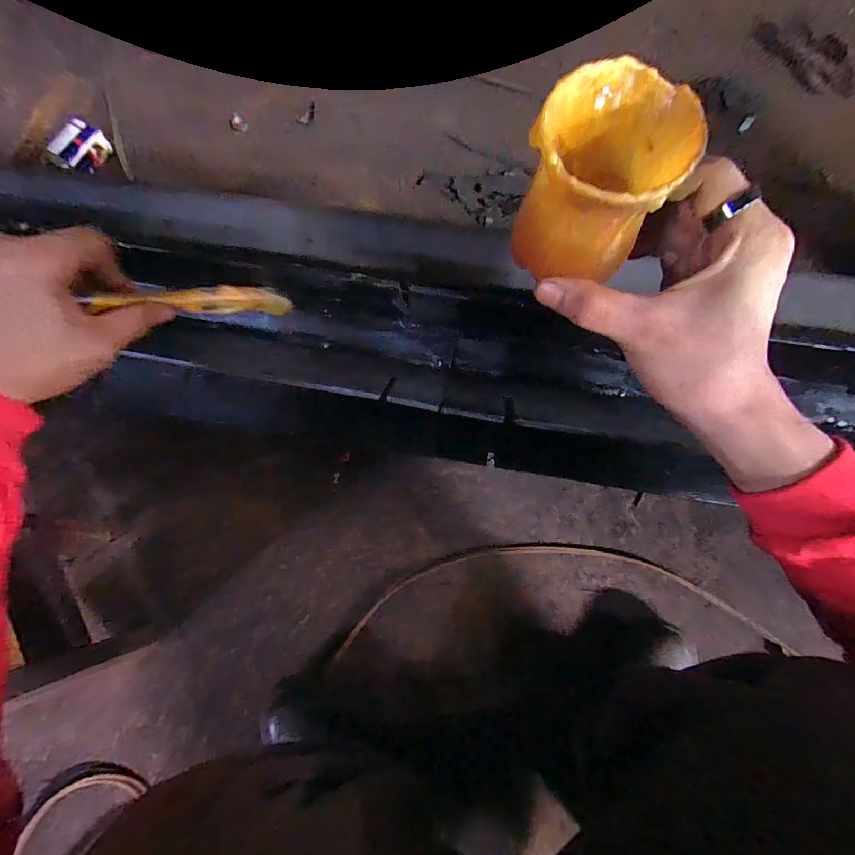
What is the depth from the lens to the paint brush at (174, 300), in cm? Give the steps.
Edge pixels: (79, 300), (289, 300)
Actual size across the view ≈ 16.0 cm
Size in pixels = 289 - 79 = 210 px
Focal length ≈ 400 px
Depth = focal length * actual size / size in pixels = 400 * 16.0 / 210 = 30.5 cm
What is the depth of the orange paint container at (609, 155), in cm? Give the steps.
Edge pixels: (662, 75), (519, 267)
Actual size across the view ≈ 10.5 cm
Size in pixels = sqrt((662 - 519)^2 + (267 - 75)^2) = 239 px
Depth = focal length * actual size / size in pixels = 400 * 10.5 / 239 = 17.6 cm
